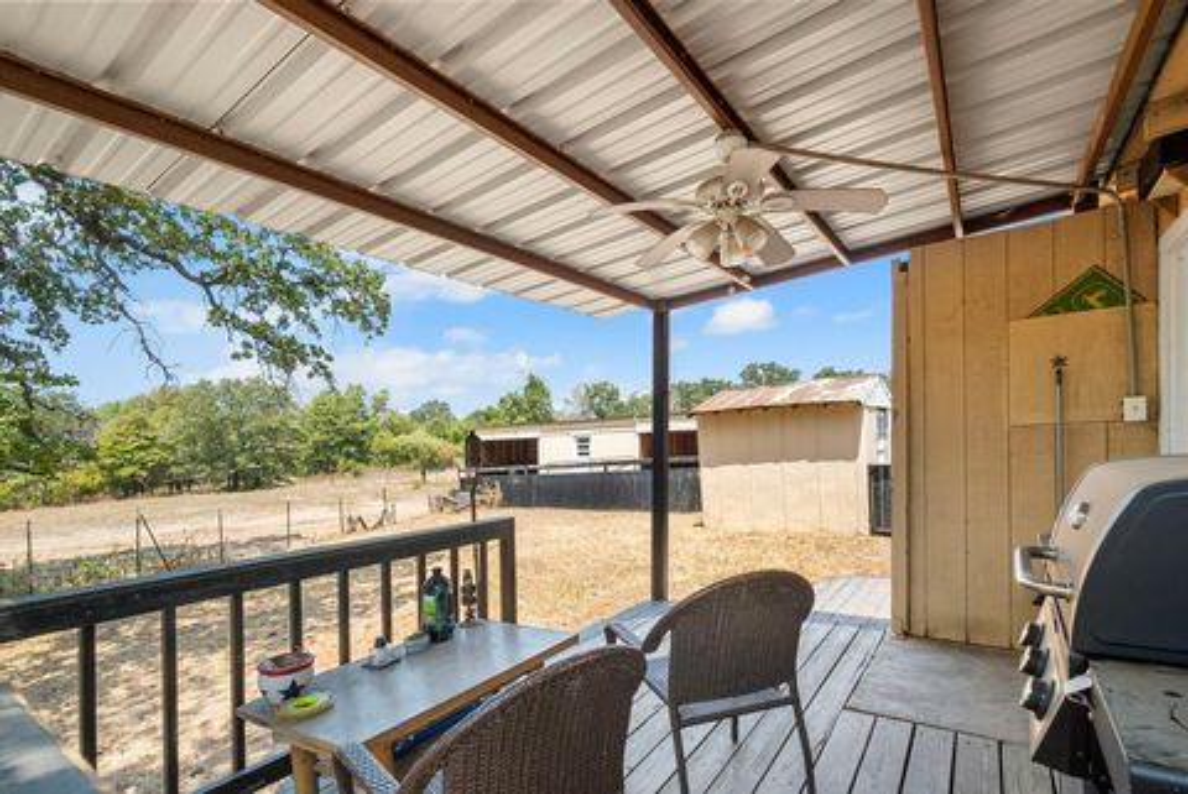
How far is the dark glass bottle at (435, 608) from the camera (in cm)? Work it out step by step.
Endpoints: (435, 566), (439, 642)
Actual size ≈ 26.7 cm
Size in the image = √((439 - 435)² + (642 - 566)²) = 76 px
Focal length ≈ 610 px
Distance = focal length · actual size / size in the image = 610 · 26.7 / 76 = 214.3 cm
